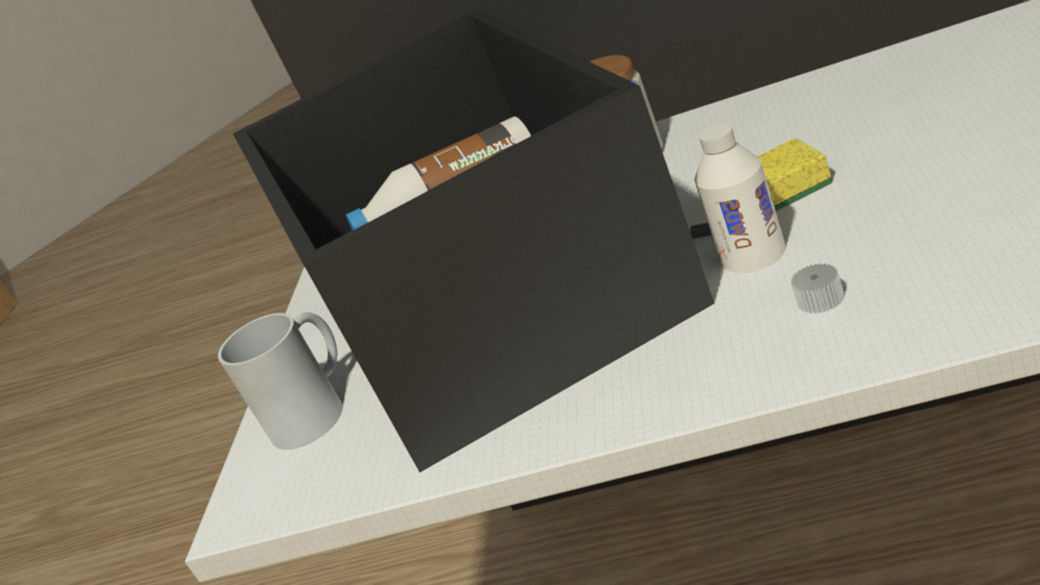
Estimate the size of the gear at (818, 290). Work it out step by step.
Actual size ~ 4.3 cm
Edge pixels: (811, 265), (824, 312)
Apparent size = sqrt((824 - 811)**2 + (312 - 265)**2) = 49 px
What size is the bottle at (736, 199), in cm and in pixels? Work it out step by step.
Actual size ~ 13.9 cm
Edge pixels: (712, 125), (760, 269)
Apparent size = sqrt((760 - 712)**2 + (269 - 125)**2) = 152 px
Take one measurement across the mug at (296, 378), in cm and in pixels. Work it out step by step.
Actual size ~ 12.7 cm
Edge pixels: (258, 318), (329, 430)
Apparent size = sqrt((329 - 258)**2 + (430 - 318)**2) = 133 px
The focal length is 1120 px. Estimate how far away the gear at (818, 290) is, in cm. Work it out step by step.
Distance = focal length * actual size / apparent size = 1120 * 4.3 / 49 = 98.3 cm
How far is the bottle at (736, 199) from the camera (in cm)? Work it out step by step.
Distance = focal length * actual size / apparent size = 1120 * 13.9 / 152 = 102.4 cm
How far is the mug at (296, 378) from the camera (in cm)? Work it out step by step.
Distance = focal length * actual size / apparent size = 1120 * 12.7 / 133 = 106.9 cm
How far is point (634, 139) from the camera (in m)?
0.906
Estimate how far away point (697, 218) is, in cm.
113.0
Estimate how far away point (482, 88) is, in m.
1.255
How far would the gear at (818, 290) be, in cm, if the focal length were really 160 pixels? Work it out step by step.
Distance = focal length * actual size / apparent size = 160 * 4.3 / 49 = 14.0 cm
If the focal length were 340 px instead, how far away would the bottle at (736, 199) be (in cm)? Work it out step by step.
Distance = focal length * actual size / apparent size = 340 * 13.9 / 152 = 31.1 cm
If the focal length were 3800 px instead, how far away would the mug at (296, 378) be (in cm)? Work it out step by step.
Distance = focal length * actual size / apparent size = 3800 * 12.7 / 133 = 362.9 cm
